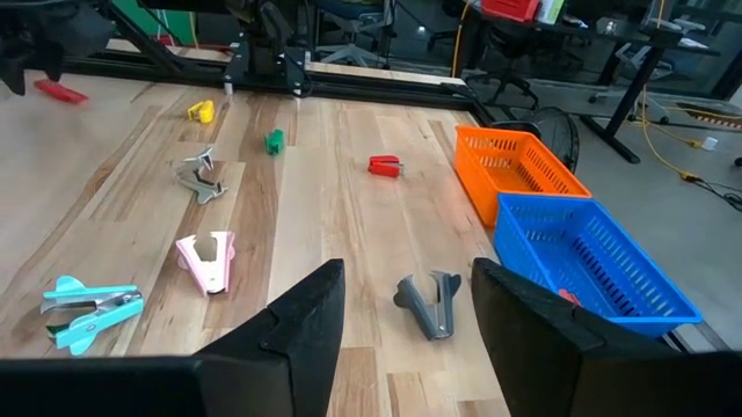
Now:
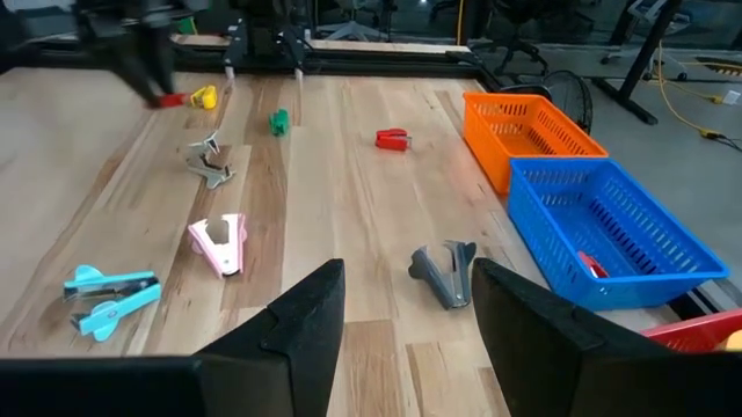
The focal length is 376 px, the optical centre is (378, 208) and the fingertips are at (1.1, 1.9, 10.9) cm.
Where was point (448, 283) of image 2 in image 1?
[432, 313]
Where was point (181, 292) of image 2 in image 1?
[163, 308]
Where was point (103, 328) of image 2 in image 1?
[80, 342]
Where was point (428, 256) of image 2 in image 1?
[414, 285]
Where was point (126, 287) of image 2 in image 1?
[108, 301]
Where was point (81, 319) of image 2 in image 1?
[58, 331]
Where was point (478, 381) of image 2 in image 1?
[457, 413]
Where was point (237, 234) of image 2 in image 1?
[225, 252]
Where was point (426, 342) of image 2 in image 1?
[407, 372]
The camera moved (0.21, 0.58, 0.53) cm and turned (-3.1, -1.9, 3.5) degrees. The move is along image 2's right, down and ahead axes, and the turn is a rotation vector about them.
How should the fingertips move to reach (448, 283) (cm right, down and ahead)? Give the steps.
Same point in image 1: (432, 313)
Lens distortion: small
Without the rotation = (432, 313) rotated by (3.1, 1.9, -3.5) degrees = (450, 288)
Shift in y = 288 - 283 = 5 px, too small to triangulate
Depth by eye ≈ 29.3 cm
Right of the camera = (x - centre x) × depth / focal length = (448 - 378) × 29.3 / 376 = 5.5 cm
Down from the camera = (y - centre y) × depth / focal length = (283 - 208) × 29.3 / 376 = 5.8 cm
Offset = (right, down, depth) - fingertips = (5.5, 5.8, 29.3) - (1.1, 1.9, 10.9) = (4.4, 3.9, 18.4) cm
Between the fingers? no
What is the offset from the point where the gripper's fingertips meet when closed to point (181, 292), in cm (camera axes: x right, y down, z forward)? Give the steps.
Same point in image 1: (163, 308)
Lens distortion: small
Without the rotation = (163, 308) rotated by (3.1, 1.9, -3.5) degrees = (188, 297)
Shift in x = 188 - 181 = 7 px, too small to triangulate
Depth by eye ≈ 28.3 cm
Right of the camera ≈ -15.0 cm
Down from the camera ≈ 6.4 cm
Offset = (right, down, depth) - fingertips = (-15.0, 6.4, 28.3) - (1.1, 1.9, 10.9) = (-16.1, 4.5, 17.4) cm
Between the fingers? no
